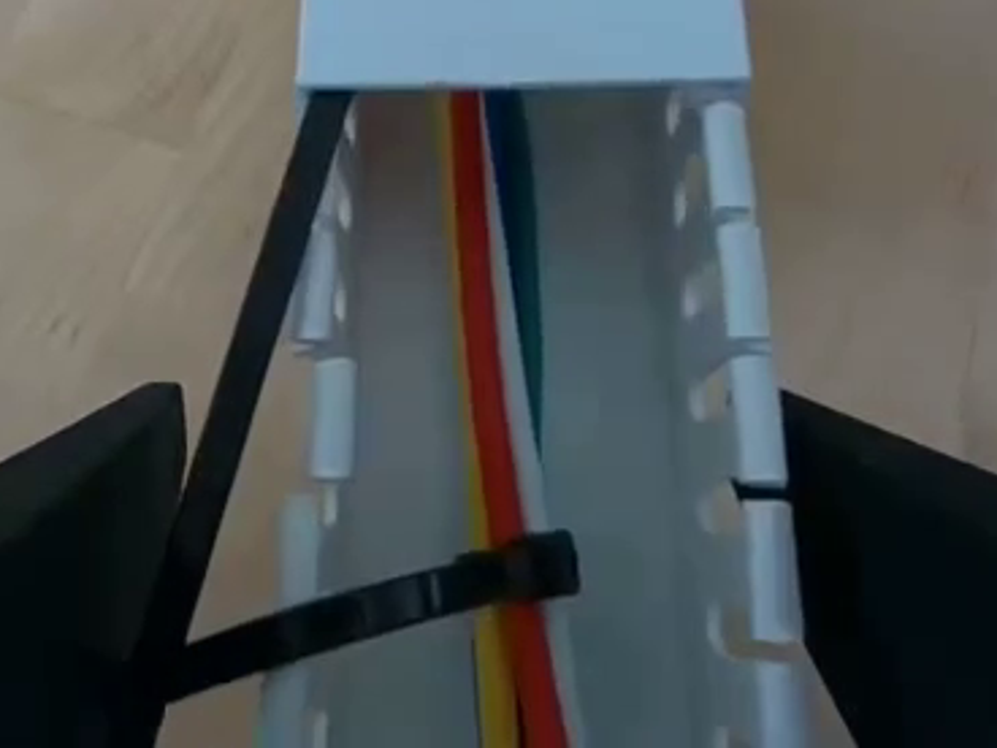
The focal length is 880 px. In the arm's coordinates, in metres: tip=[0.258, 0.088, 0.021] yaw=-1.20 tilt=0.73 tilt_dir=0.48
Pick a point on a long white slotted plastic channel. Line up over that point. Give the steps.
Long white slotted plastic channel: at (662, 394)
Where the gripper would land: (470, 438)
Gap right in the image ≈ 0.028 m
Gap up in the image ≈ 0.008 m
Image right, in the arm's axes = (cos(yaw), sin(yaw)) = (cos(-1.20), sin(-1.20)) = (0.362, -0.932)
Image up, in the arm's axes = (-sin(yaw), cos(yaw)) = (0.932, 0.362)
Move = gap right × image right + gap up × image up = 0.028 × (0.362, -0.932) + 0.008 × (0.932, 0.362) = (0.018, -0.023) m
Target = tip + move = (0.258, 0.088) + (0.018, -0.023) = (0.276, 0.065) m
Length of the move = √(0.018² + (-0.023)²) = 0.029 m
Lined up before the move (within 0.02 m)? 0.029 ≥ 0.02, so no
